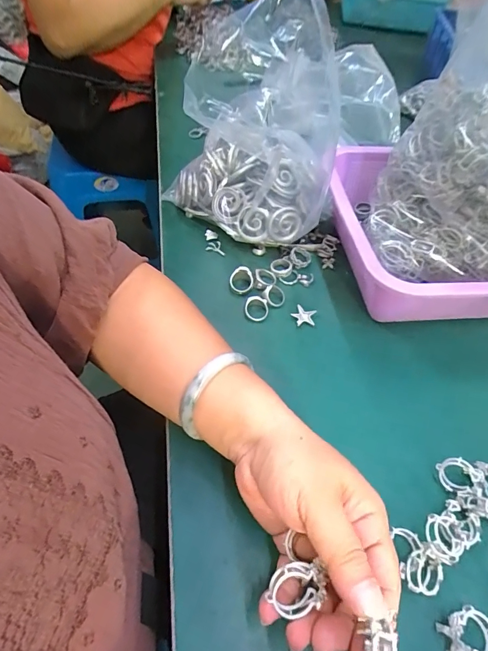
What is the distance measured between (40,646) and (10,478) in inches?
2.82

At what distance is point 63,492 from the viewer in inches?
7.34

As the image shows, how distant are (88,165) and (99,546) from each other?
878 millimetres

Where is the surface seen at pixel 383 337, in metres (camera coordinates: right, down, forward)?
(0.137, 0.012, 0.376)

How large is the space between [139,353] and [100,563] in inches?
5.13

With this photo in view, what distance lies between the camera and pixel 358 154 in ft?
1.412

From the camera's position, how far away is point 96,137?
81.5cm

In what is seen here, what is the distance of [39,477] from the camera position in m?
0.176

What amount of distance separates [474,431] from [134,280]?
0.315 m

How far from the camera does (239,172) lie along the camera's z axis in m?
0.406

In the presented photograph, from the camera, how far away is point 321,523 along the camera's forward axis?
189 millimetres

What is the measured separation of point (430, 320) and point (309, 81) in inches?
14.69

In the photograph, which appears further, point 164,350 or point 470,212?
point 470,212

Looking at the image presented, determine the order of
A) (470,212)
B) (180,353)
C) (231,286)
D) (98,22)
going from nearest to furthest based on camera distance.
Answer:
1. (180,353)
2. (470,212)
3. (231,286)
4. (98,22)

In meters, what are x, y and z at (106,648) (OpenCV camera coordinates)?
(-0.074, 0.174, 0.207)

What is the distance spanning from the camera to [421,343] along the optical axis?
37.6cm

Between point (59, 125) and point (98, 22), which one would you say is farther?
point (59, 125)

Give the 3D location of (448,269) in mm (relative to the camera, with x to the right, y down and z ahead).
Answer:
(181, -49, 340)

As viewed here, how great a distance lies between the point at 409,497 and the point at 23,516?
261mm

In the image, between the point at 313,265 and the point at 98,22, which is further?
the point at 98,22

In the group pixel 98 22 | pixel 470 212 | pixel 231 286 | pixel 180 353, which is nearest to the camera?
pixel 180 353

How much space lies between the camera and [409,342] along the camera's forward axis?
1.231 ft

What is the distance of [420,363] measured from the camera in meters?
0.365
